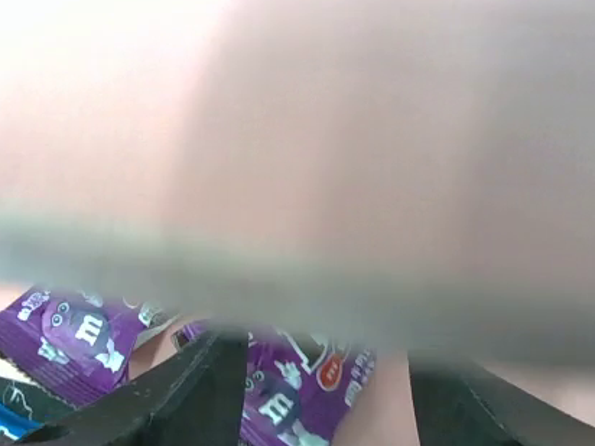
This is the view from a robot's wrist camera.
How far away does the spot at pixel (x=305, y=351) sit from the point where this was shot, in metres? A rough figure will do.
0.18 m
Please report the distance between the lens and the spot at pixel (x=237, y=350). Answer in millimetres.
134 mm
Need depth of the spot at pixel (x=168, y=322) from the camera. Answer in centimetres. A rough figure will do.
19 cm
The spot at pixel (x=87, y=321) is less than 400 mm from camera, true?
yes
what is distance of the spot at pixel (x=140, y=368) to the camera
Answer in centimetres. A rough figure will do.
19 cm
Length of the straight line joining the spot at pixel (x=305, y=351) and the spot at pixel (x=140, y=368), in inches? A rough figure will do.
2 in
